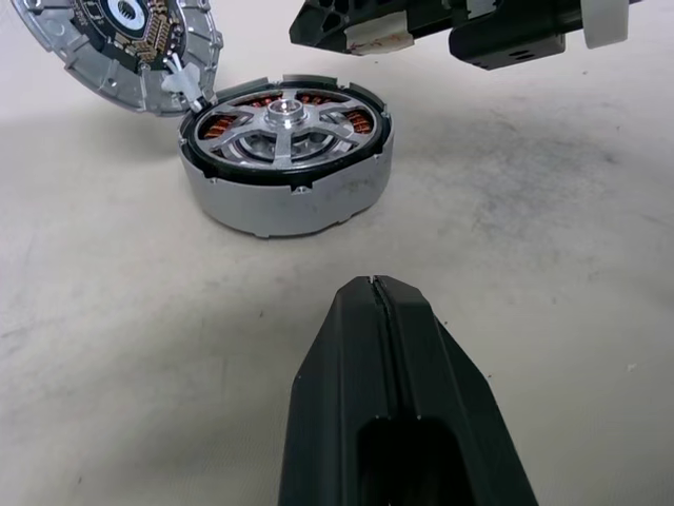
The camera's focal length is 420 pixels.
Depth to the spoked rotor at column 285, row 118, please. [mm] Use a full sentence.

The camera sees the spoked rotor at column 285, row 118 at a depth of 185 mm.

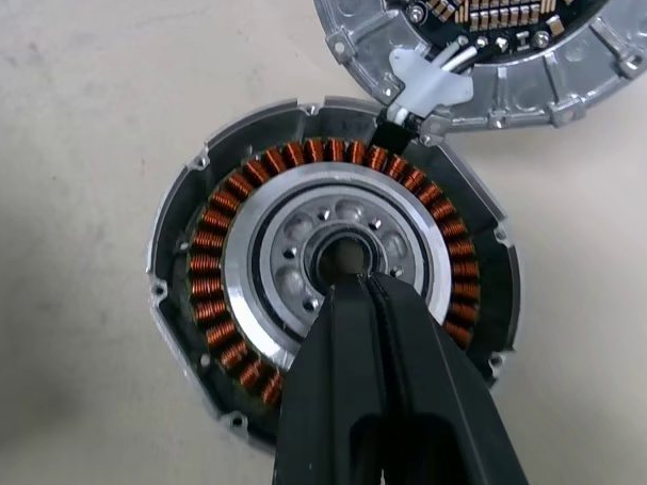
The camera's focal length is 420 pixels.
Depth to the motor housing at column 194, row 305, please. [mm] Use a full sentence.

The camera sees the motor housing at column 194, row 305 at a depth of 97 mm.

